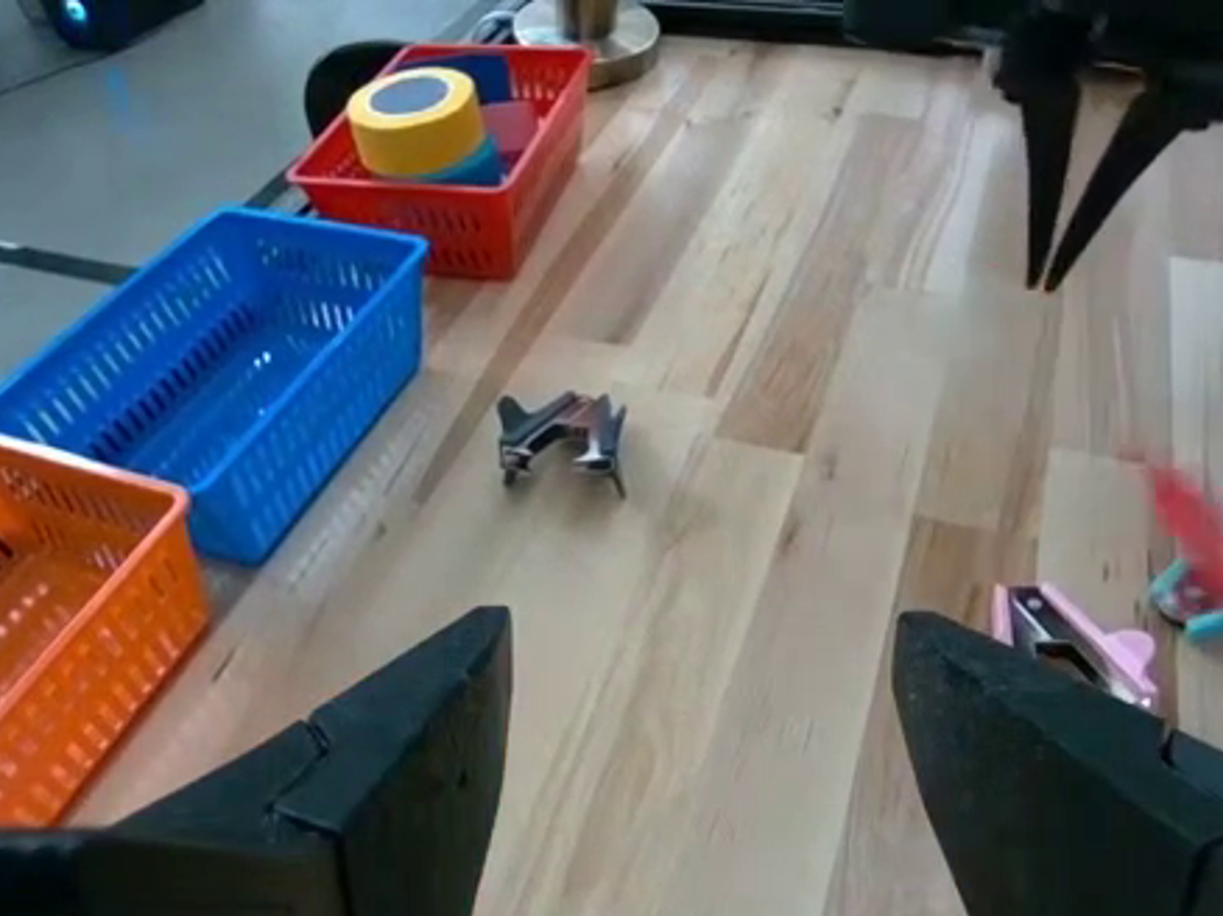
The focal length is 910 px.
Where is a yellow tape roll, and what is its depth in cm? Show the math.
Pixel: (411, 110)
Endpoints: (355, 136), (478, 109)
Size in pixels = sqrt((478 - 355)**2 + (136 - 109)**2) = 126 px
Real size ~ 5.8 cm
Depth = focal length * real size / size in pixels = 910 * 5.8 / 126 = 41.9 cm
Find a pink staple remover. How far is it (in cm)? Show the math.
Pixel: (1045, 626)
Endpoints: (996, 598), (1149, 673)
Size in pixels = sqrt((1149 - 996)**2 + (673 - 598)**2) = 170 px
Real size ~ 4.9 cm
Depth = focal length * real size / size in pixels = 910 * 4.9 / 170 = 26.2 cm
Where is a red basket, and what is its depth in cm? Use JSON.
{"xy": [473, 222], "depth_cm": 42.1}
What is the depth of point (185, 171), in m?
2.39
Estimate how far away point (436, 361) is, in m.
0.41
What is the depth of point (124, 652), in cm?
28.1
